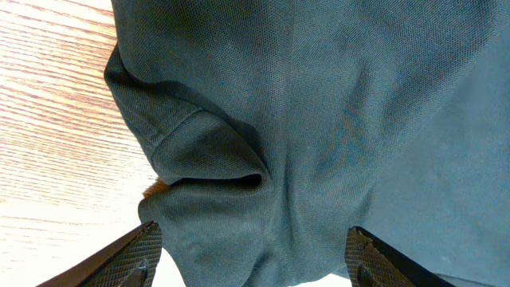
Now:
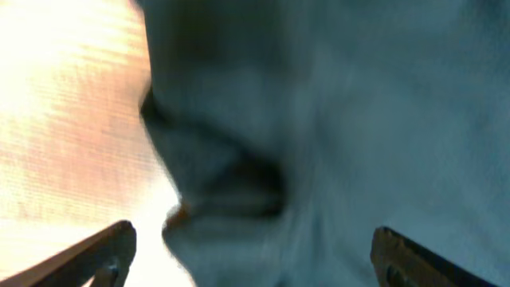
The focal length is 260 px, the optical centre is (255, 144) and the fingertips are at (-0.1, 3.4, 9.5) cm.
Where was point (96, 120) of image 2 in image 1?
[62, 94]
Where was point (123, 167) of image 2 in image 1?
[94, 145]
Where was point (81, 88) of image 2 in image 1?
[45, 59]
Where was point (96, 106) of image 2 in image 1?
[62, 78]
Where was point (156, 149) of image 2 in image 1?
[127, 124]
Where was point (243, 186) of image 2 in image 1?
[218, 160]
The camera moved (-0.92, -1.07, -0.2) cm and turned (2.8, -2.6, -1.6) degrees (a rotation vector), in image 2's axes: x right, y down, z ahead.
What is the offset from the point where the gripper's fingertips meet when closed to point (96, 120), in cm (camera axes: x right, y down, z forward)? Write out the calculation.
In image 1: (62, 94)
Lens distortion: small
Without the rotation = (62, 94) rotated by (-2.8, 2.6, 1.6) degrees = (82, 103)
Parallax in y = 103 - 120 = -17 px
Pixels from centre = 103 - 144 = -41 px
Depth = (focal length * move down - pixels from centre * move ahead) / parallax = (260 * (-1.07) - (-41) * (-0.2)) / (-17) = (-278.2 - 8.2) / (-17) = -286.4 / (-17) = 16.8 cm
Right of the camera = (x - centre x) * depth / focal length = (96 - 255) * 16.8 / 260 = -10.3 cm
Down from the camera = (y - centre y) * depth / focal length = (120 - 144) * 16.8 / 260 = -1.6 cm
From the fingertips = (right, down, depth) - fingertips = (-10.3, -1.6, 16.8) - (-0.1, 3.4, 9.5) = (-10.2, -5.0, 7.3) cm
Between the fingers? no
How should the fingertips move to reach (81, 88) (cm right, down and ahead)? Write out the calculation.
In image 1: (45, 59)
Lens distortion: small
Without the rotation = (45, 59) rotated by (-2.8, 2.6, 1.6) degrees = (69, 70)
Parallax in y = 70 - 88 = -18 px
Pixels from centre = 70 - 144 = -74 px
Depth = (focal length * move down - pixels from centre * move ahead) / parallax = (260 * (-1.07) - (-74) * (-0.2)) / (-18) = (-278.2 - 14.8) / (-18) = -293 / (-18) = 16.3 cm
Right of the camera ≈ -11.1 cm
Down from the camera ≈ -3.5 cm
From the fingertips = (right, down, depth) - fingertips = (-11.1, -3.5, 16.3) - (-0.1, 3.4, 9.5) = (-11.0, -6.9, 6.8) cm
Between the fingers? no
